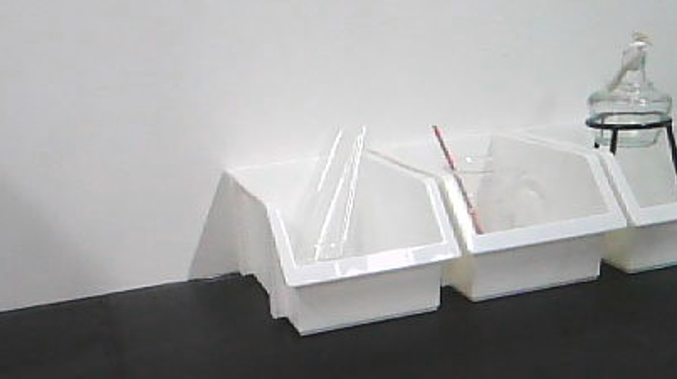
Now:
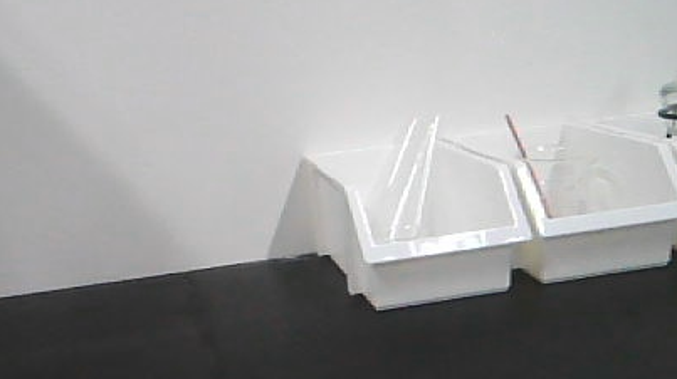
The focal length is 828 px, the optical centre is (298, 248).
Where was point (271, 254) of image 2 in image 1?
[192, 273]
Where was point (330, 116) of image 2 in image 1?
[251, 128]
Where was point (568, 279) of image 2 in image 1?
[498, 296]
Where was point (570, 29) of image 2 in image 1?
[496, 37]
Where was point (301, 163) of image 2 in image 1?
[222, 177]
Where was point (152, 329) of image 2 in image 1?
[58, 361]
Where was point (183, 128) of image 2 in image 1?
[94, 142]
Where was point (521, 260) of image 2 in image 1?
[450, 278]
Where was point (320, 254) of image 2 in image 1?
[243, 273]
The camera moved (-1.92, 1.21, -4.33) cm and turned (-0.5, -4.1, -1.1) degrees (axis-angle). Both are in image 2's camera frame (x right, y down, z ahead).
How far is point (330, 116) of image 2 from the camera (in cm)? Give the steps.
In image 1: (251, 128)
Lens distortion: small
Corrected for the turn = (251, 128) rotated by (0.5, 4.1, 1.1) degrees = (313, 120)
Parallax in x = 313 − 330 = -17 px
Pixels from centre = 313 − 298 = 15 px
Depth = (focal length × move right − pixels from centre × move ahead) / parallax = (828 × (-1.92) − 15 × (-4.33)) / (-17) = (-1589.76 − (-64.95)) / (-17) = -1524.81 / (-17) = 89.7 cm
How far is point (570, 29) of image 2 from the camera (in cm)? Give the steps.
In image 1: (496, 37)
Lens distortion: small
Corrected for the turn = (496, 37) rotated by (0.5, 4.1, 1.1) degrees = (565, 29)
Parallax in x = 565 − 570 = -5 px, too small to triangulate
Estimated depth ≈ 91.8 cm
